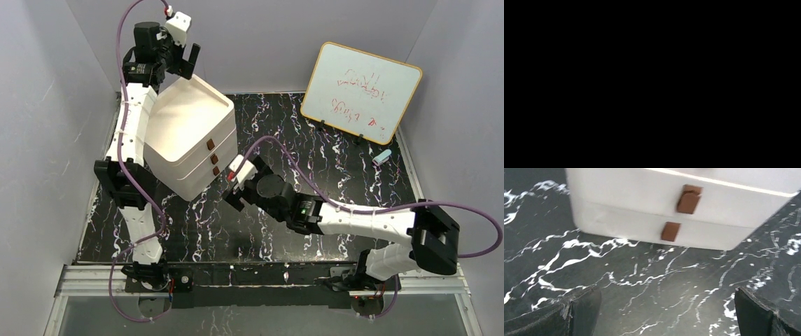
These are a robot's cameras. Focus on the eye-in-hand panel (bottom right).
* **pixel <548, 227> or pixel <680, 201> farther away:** Pixel <548, 227>
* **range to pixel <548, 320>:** 9.3 centimetres
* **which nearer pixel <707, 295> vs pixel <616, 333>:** Pixel <616, 333>
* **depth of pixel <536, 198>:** 37.0 centimetres
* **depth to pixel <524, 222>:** 35.1 centimetres
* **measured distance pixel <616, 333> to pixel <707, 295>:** 14.4 centimetres
